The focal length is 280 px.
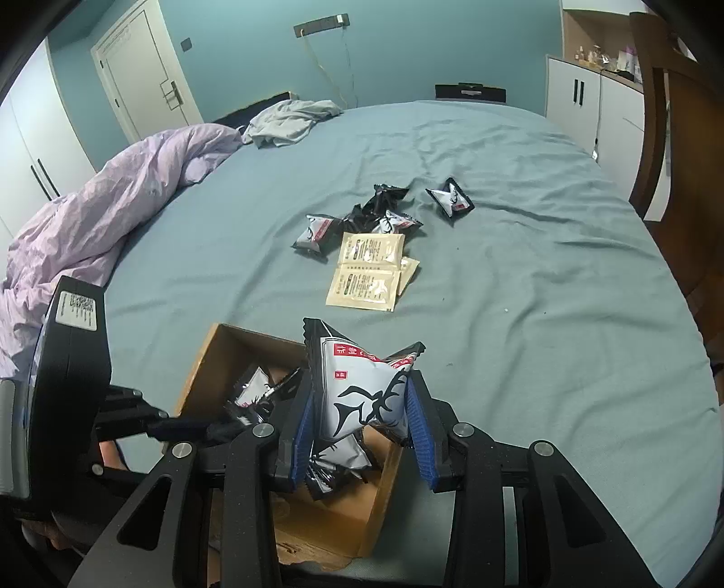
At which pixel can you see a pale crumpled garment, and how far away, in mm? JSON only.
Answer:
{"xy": [290, 120], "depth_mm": 684}

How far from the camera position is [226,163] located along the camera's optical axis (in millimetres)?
694

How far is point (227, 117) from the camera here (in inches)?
57.65

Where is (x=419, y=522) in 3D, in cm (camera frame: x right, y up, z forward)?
(4.6, -17.2, 17.1)

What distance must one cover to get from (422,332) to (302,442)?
0.689 feet

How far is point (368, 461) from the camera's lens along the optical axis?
16.7 centimetres

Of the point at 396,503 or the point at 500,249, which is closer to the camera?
the point at 396,503

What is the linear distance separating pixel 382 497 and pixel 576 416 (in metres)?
0.188

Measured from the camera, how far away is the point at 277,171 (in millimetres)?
554

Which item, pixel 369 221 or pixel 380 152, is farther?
pixel 380 152

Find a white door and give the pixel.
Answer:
(145,68)

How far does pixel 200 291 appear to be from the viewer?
0.364 metres

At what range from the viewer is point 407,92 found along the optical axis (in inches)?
51.51

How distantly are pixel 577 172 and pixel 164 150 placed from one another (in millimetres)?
1037

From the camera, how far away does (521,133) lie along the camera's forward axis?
511 millimetres

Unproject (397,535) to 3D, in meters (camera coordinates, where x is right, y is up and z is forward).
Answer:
(0.028, -0.183, 0.167)

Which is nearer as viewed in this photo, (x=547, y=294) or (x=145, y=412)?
(x=145, y=412)

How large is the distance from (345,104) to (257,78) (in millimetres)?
650

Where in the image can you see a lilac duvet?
(104,204)

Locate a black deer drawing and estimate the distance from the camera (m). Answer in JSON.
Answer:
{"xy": [362, 389], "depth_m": 0.105}

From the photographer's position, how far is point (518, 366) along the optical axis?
0.226 meters
